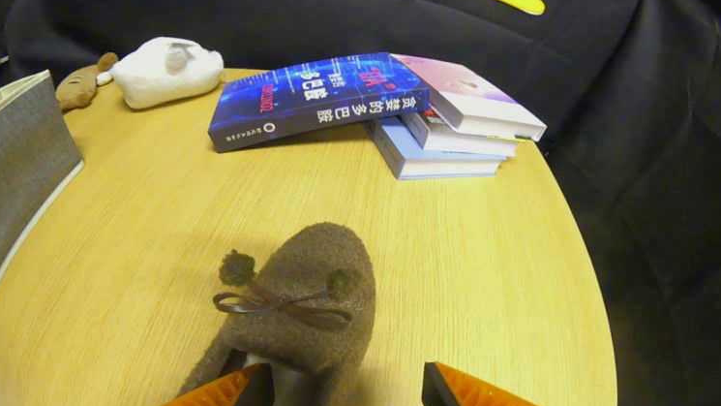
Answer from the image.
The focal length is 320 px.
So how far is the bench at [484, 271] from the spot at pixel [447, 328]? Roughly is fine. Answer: 8 cm
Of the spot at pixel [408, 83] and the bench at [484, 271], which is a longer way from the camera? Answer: The spot at pixel [408, 83]
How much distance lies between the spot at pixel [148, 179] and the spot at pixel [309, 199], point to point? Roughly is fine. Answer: 20 cm
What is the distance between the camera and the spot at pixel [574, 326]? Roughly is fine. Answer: 25 cm
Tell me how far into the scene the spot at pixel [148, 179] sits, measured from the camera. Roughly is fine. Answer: 31 cm
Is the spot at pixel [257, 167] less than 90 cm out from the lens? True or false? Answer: True
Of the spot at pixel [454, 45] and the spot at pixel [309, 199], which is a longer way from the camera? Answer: The spot at pixel [454, 45]
